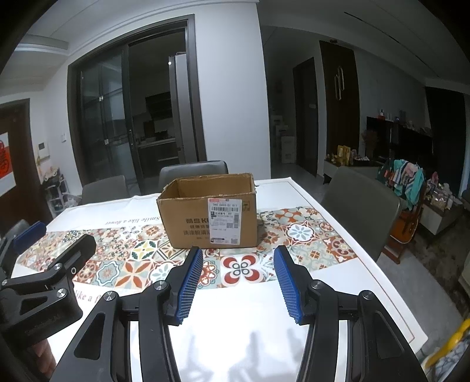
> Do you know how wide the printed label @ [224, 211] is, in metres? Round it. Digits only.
0.07
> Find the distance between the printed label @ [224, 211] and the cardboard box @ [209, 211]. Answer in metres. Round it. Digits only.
0.03
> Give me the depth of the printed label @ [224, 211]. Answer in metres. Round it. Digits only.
0.40
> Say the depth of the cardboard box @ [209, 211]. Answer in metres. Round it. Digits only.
0.40
